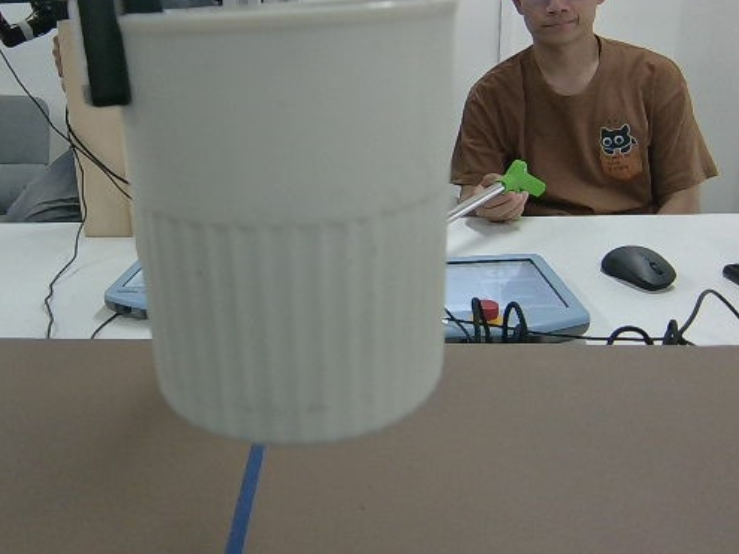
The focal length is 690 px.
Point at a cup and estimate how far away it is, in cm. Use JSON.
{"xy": [288, 124], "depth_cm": 17.5}
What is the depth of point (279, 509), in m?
0.430
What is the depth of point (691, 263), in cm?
103.9
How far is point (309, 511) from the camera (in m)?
0.427
